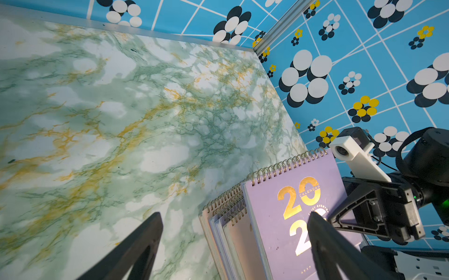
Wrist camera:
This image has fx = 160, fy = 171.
Prompt: How far forward of the tool tip is the lilac calendar, along the tool axis? I need it in m. A rough figure will do.
Response: 0.11m

Prompt: Estimate how far the lilac calendar sits to the left or right of the gripper tips. I need it in m. A rough figure will do.
Response: right: 0.11m

